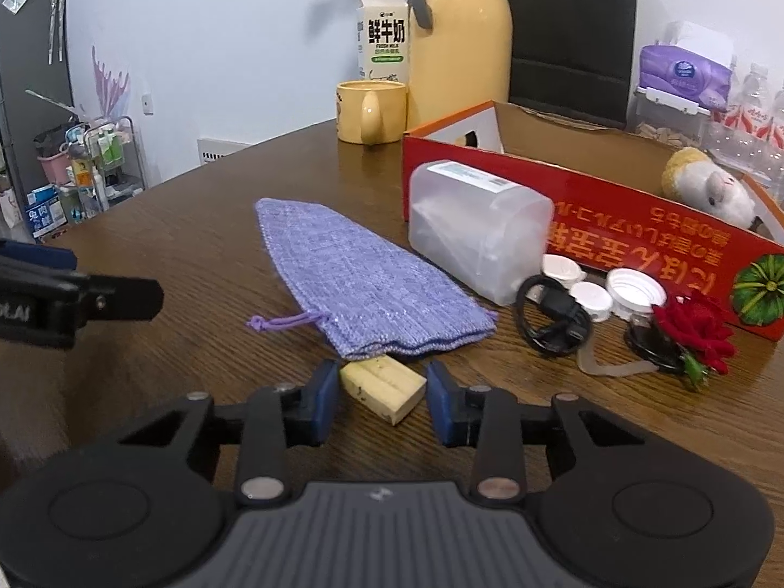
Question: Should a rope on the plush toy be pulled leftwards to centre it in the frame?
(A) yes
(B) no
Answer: A

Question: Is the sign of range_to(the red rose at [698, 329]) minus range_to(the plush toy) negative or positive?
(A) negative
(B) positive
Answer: A

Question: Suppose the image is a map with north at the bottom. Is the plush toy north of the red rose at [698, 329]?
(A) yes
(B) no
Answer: B

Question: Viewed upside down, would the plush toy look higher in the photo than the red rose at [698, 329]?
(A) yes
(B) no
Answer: B

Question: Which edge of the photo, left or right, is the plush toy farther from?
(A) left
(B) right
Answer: A

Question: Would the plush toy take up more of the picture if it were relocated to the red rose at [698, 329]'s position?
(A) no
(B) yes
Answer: B

